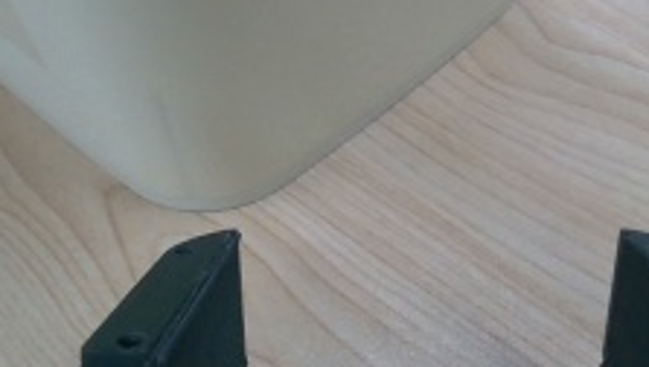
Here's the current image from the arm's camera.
Q: Roughly how much farther back than the bucket wall located at <240, 16> is the surface at <356, 283>?
A: 1.5 inches
Q: Need the closer of the surface at <245, 219> and the surface at <341, 1> to the camera.
A: the surface at <341, 1>
Q: For the surface at <173, 103> and the surface at <609, 120>, whose distance to the camera is larger?
A: the surface at <609, 120>
Q: If I drew a straight line from the surface at <341, 1> to the bucket wall located at <240, 16>, how long would it be?
A: 0.9 inches
Q: Tell me the distance from the viewpoint to the surface at <149, 167>.
A: 5.4 inches
